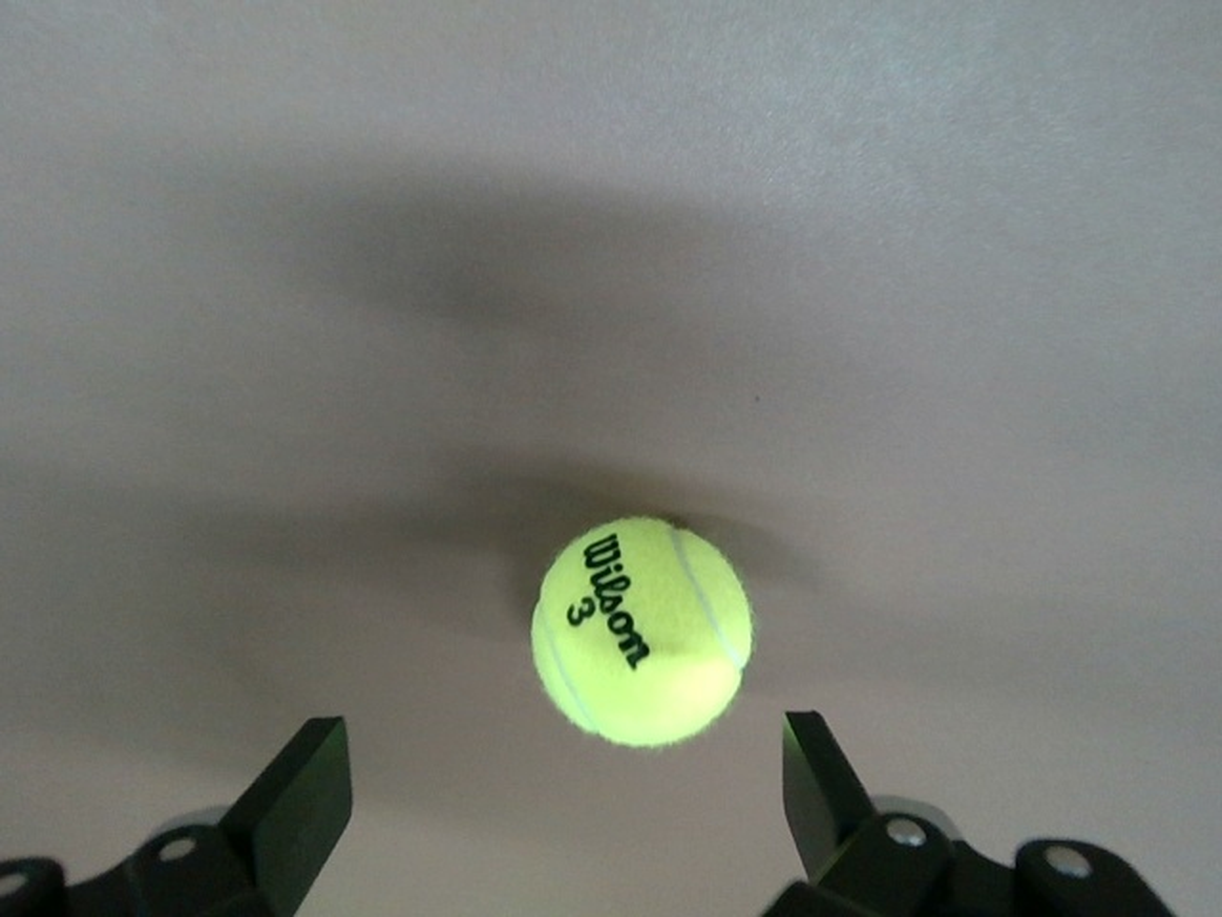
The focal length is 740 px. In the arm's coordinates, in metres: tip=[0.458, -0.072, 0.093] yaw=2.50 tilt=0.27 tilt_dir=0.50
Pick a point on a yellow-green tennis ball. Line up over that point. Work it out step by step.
Yellow-green tennis ball: pixel (642, 612)
Spot straight below the gripper: (592, 621)
Offset right in the image ≈ 0.013 m
Offset up in the image ≈ 0.004 m
Image right, in the arm's axes = (cos(yaw), sin(yaw)) = (cos(2.50), sin(2.50)) = (-0.801, 0.598)
Image up, in the arm's axes = (-sin(yaw), cos(yaw)) = (-0.598, -0.801)
Move = offset right × image right + offset up × image up = 0.013 × (-0.801, 0.598) + 0.004 × (-0.598, -0.801) = (-0.013, 0.005) m
New position = tip + move = (0.458, -0.072) + (-0.013, 0.005) = (0.445, -0.067) m
Distance to move = √((-0.013)² + 0.005²) = 0.014 m
Lined up already (within 0.02 m)? 0.014 < 0.02, so yes
